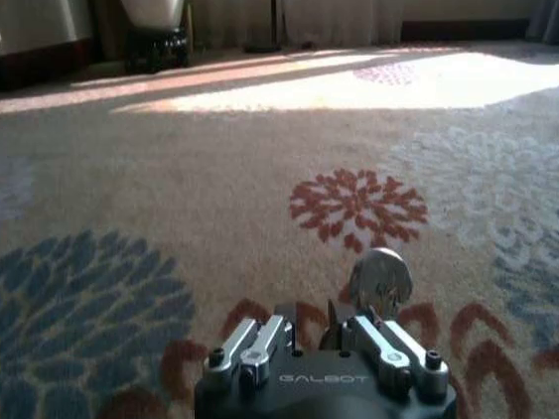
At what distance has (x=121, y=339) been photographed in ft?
1.034

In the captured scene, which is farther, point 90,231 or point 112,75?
point 112,75

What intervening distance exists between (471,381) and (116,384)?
0.295 metres

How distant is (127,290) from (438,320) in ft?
1.083

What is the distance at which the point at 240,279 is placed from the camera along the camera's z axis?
0.370m

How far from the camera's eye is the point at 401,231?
1.380 feet

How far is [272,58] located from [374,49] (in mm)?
583

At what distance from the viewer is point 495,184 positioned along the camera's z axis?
503 mm

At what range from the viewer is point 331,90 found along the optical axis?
1.034m

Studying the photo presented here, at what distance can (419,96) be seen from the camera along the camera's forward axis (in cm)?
94.2

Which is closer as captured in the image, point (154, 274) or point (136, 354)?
point (136, 354)

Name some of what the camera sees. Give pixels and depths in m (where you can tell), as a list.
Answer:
- word GALBOT (321,380)
- red flower motif (357,209): 0.472 m

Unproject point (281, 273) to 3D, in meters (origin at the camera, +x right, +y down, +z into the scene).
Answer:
(0.002, 0.055, 0.373)

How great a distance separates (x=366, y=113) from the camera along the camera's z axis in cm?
82.8

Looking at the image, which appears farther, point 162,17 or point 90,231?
point 162,17

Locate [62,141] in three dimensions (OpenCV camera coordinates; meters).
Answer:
(-0.509, -0.120, 0.777)

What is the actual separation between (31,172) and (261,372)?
70.6cm

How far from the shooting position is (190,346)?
0.998 feet
